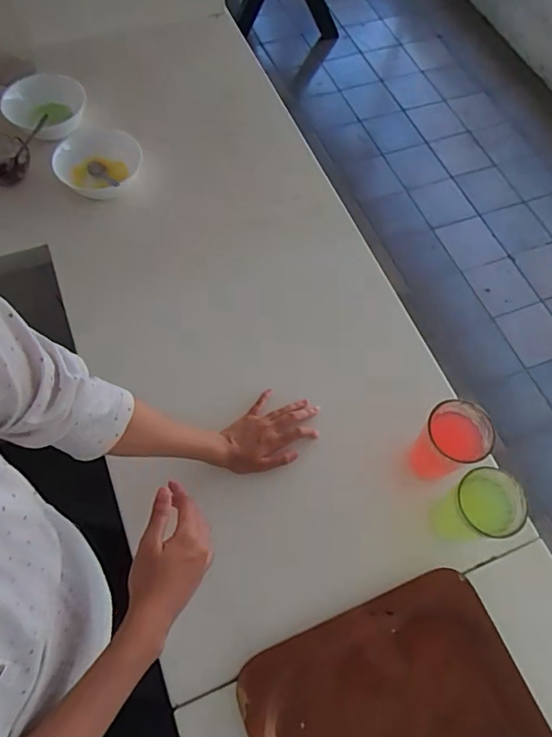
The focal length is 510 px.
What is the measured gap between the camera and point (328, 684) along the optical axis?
0.596 metres

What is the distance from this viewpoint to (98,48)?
3.291 ft

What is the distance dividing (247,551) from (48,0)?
3.374 feet

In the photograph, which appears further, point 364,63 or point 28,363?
point 364,63

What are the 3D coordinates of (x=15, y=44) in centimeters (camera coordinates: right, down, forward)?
(-49.8, -61.8, 98.2)

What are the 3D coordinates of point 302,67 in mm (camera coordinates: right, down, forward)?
(113, -1293, 2209)

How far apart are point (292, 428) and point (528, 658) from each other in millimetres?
413

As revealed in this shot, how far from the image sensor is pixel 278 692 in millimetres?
585

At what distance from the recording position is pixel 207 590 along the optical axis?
682mm

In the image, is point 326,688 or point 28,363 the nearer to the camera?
point 28,363

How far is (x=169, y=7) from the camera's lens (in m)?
0.993

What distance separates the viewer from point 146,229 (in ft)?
3.128

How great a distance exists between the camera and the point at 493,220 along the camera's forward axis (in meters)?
1.840

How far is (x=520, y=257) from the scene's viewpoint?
5.858 ft

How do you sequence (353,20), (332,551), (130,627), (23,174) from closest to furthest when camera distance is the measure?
(130,627)
(332,551)
(23,174)
(353,20)

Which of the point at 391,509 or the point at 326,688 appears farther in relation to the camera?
the point at 391,509

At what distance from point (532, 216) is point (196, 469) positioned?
1651 millimetres

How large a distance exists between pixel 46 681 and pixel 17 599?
14.7cm

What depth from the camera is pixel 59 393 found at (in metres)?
0.371

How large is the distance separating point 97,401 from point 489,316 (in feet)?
5.055

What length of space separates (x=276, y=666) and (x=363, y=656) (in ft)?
0.341

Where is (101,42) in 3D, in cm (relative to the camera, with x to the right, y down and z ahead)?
(-33.9, -63.2, 99.8)

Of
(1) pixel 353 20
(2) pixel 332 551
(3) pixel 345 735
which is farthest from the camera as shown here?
(1) pixel 353 20
